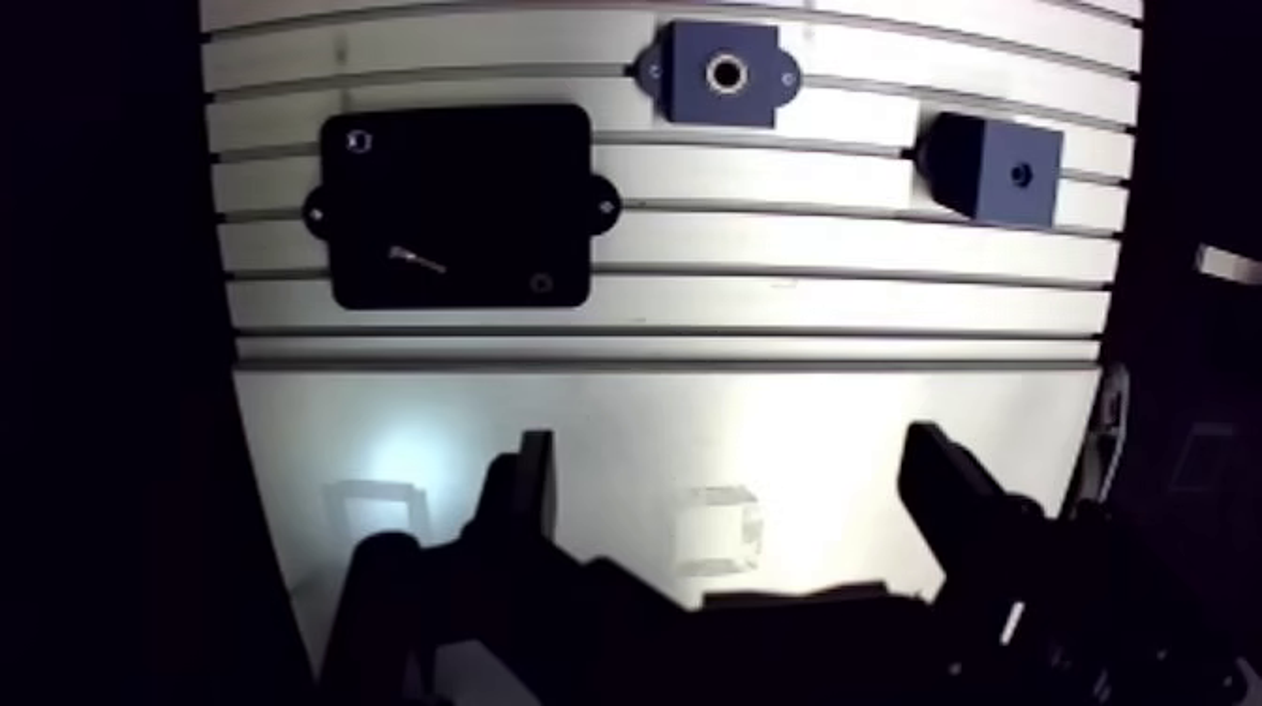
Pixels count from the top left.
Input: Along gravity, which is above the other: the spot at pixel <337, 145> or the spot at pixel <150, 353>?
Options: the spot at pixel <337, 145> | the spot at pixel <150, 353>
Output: the spot at pixel <150, 353>
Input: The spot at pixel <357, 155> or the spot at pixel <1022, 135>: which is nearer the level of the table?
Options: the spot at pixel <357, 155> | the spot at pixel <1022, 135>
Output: the spot at pixel <357, 155>
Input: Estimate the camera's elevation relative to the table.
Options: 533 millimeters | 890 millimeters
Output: 533 millimeters
